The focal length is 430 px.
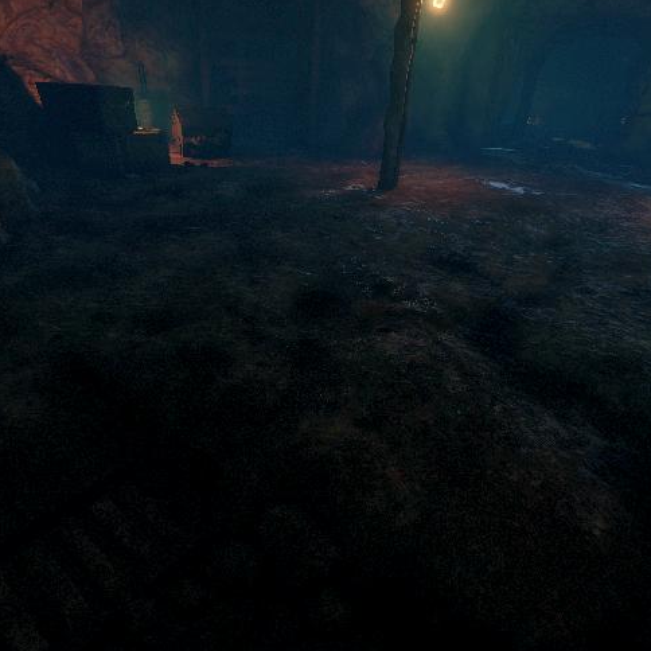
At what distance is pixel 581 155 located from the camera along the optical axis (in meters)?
18.4

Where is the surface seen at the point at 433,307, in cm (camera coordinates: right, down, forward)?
(120, -20, 481)

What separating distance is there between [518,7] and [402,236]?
14.7m

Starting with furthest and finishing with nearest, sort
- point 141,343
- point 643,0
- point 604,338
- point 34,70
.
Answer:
point 643,0, point 34,70, point 604,338, point 141,343

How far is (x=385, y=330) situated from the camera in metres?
4.07

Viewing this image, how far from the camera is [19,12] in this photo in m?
10.8

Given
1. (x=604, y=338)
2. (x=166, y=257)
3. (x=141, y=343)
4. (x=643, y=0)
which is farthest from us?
(x=643, y=0)

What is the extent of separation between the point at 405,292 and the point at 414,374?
1.84 m

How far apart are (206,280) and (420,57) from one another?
1457cm

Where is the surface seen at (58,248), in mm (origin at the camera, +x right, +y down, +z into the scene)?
(-3540, -1023, 5686)

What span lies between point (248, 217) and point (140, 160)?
4.85 m

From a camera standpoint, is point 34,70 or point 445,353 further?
point 34,70

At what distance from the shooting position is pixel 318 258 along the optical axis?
5854mm

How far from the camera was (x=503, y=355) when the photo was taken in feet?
13.3

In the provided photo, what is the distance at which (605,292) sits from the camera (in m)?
5.49

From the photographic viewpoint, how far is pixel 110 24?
1278 cm

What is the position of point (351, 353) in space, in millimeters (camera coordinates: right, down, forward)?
(221, 236, 3658)

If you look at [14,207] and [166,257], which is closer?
[166,257]

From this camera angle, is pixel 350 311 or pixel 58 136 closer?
pixel 350 311

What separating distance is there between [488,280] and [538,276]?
29.7 inches

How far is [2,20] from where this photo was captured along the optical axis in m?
10.5

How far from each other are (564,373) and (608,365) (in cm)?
46

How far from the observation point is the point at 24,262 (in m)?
5.19
